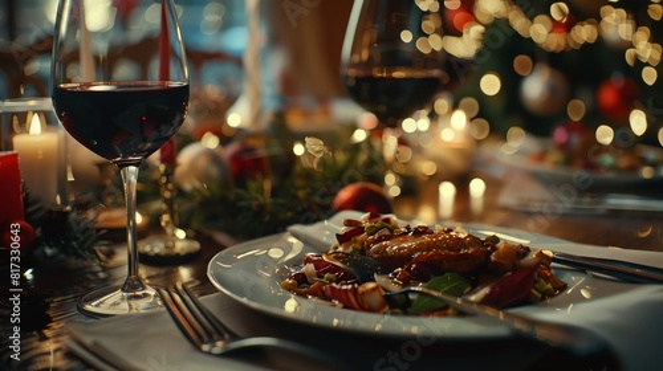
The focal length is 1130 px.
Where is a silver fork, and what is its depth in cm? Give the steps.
Position in the image: (218, 330)
Opposite edges: (157, 289), (337, 362)
Apparent size = √((337 − 157)² + (362 − 289)²) = 194 px
Real size ≈ 11.3 cm
Depth = focal length × real size / apparent size = 1130 × 11.3 / 194 = 65.8 cm
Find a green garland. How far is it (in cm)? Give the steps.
Position in the image: (285, 186)
Opposite edges: (182, 225), (378, 151)
Apparent size = √((378 − 182)² + (225 − 151)²) = 210 px
Real size ≈ 18.4 cm
Depth = focal length × real size / apparent size = 1130 × 18.4 / 210 = 99.0 cm
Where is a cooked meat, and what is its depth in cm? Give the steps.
Position in the image: (419, 245)
Opposite edges: (366, 251), (491, 245)
Apparent size = √((491 − 366)² + (251 − 245)²) = 125 px
Real size ≈ 7.9 cm
Depth = focal length × real size / apparent size = 1130 × 7.9 / 125 = 71.4 cm
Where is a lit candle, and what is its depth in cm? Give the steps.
Position in the image: (39, 160)
Opposite edges: (29, 114), (47, 207)
Apparent size = √((47 − 29)² + (207 − 114)²) = 95 px
Real size ≈ 7.3 cm
Depth = focal length × real size / apparent size = 1130 × 7.3 / 95 = 86.8 cm
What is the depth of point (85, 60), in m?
0.723
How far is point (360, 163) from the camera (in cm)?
108.8
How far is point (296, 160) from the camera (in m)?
1.075
